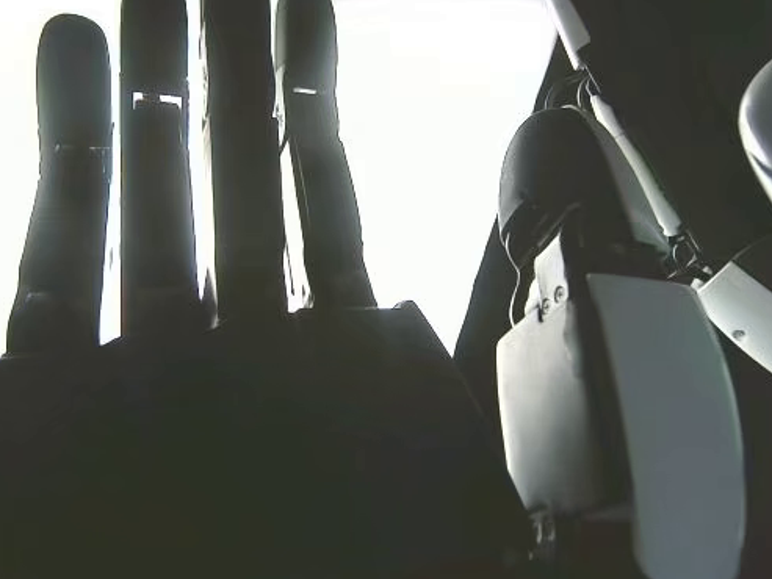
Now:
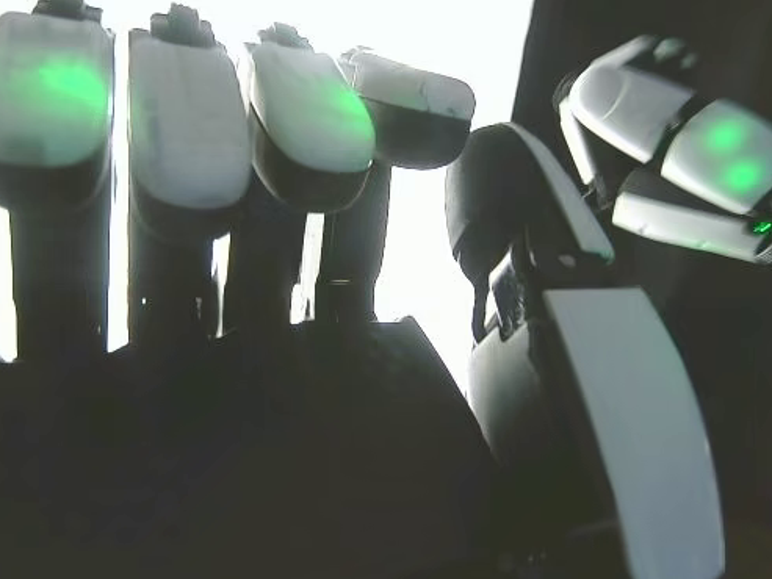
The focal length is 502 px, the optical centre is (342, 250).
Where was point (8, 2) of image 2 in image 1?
out of view
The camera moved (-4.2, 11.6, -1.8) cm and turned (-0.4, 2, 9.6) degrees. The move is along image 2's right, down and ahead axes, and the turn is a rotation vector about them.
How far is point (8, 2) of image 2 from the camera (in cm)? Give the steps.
In image 1: out of view, so can't triangulate
Depth ~ 29.4 cm
